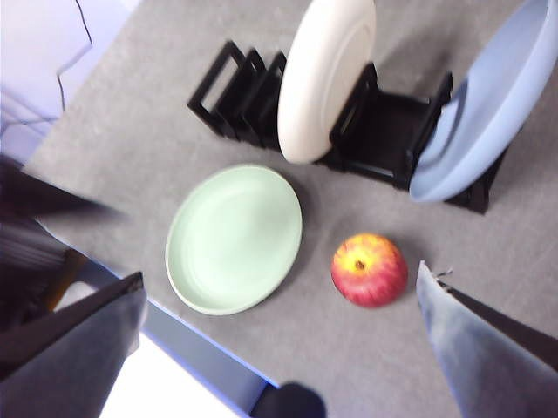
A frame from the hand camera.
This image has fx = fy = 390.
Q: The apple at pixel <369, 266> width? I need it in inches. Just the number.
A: 2.8
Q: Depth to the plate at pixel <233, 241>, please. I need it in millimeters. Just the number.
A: 524
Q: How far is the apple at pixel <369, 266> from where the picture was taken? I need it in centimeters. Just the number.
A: 37.0
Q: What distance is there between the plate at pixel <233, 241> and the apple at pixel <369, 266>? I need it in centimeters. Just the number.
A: 21.4
